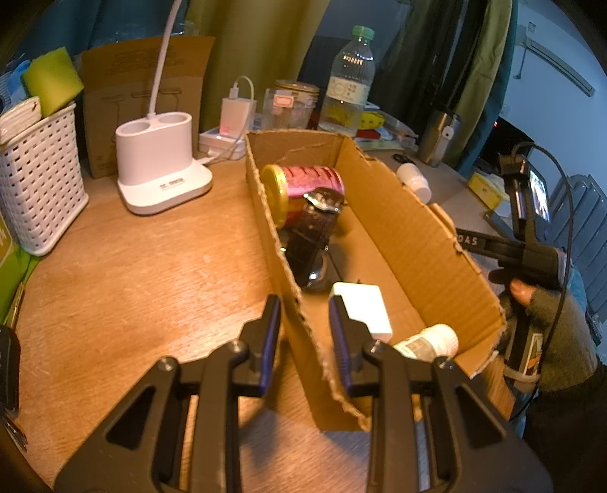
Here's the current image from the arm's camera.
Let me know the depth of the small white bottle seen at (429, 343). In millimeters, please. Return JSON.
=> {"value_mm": 118}
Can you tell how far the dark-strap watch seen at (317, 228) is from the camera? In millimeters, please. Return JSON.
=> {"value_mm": 146}
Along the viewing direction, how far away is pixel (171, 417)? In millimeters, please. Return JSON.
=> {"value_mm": 47}
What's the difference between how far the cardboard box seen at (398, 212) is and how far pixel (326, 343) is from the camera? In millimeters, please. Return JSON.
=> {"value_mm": 48}
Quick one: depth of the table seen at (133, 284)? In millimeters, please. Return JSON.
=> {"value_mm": 138}
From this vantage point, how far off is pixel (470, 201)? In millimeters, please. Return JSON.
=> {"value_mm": 424}
